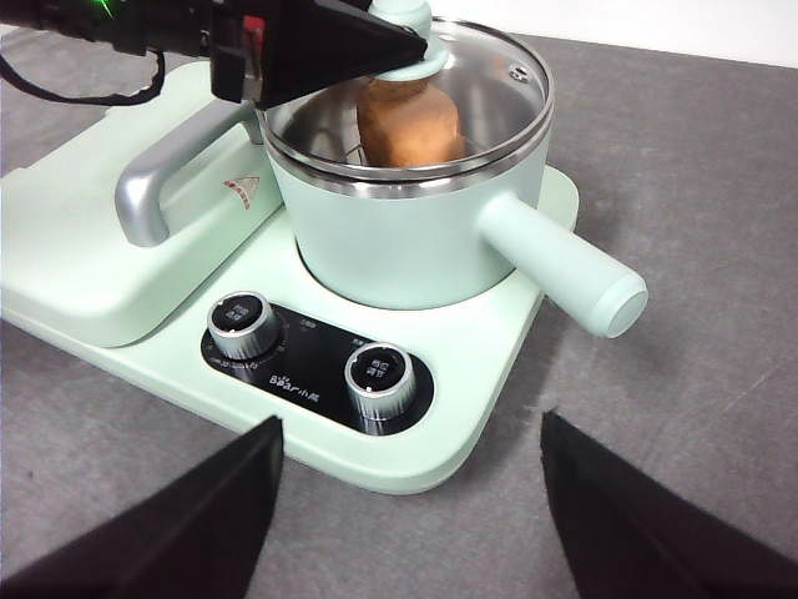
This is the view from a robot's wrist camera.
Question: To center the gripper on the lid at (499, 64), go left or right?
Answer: right

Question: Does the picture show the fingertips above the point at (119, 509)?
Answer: yes

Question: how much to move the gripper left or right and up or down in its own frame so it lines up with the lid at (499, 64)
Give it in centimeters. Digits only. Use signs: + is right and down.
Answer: 5.2, -8.0

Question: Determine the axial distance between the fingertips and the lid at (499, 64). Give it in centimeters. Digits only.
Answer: 25.1

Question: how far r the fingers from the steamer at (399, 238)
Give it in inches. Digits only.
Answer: 6.6

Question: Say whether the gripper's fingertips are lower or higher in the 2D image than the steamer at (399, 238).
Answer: lower

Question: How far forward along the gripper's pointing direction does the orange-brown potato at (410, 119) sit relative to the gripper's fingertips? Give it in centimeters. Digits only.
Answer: 21.0

